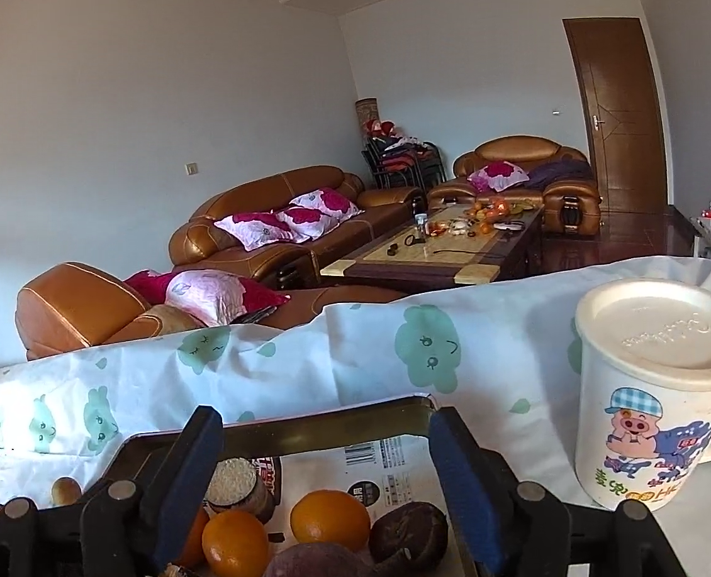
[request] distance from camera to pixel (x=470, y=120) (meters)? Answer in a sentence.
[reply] The distance between the camera and pixel (x=470, y=120) comes out to 3.82 m.
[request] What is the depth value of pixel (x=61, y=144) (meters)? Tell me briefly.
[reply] The image puts pixel (x=61, y=144) at a depth of 1.81 m.
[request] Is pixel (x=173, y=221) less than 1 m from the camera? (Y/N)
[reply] N.
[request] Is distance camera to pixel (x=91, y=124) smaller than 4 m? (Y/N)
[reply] Y.
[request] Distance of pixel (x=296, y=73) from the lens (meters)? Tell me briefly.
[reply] From the lens, pixel (x=296, y=73) is about 3.51 m away.
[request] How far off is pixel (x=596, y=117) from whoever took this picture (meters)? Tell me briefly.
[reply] Pixel (x=596, y=117) is at a depth of 3.15 m.
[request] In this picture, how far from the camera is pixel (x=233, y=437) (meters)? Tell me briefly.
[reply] Pixel (x=233, y=437) lies at roughly 0.22 m from the camera.
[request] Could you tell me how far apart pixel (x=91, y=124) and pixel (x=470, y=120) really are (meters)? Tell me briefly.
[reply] The straight-line distance between pixel (x=91, y=124) and pixel (x=470, y=120) is 3.60 m.
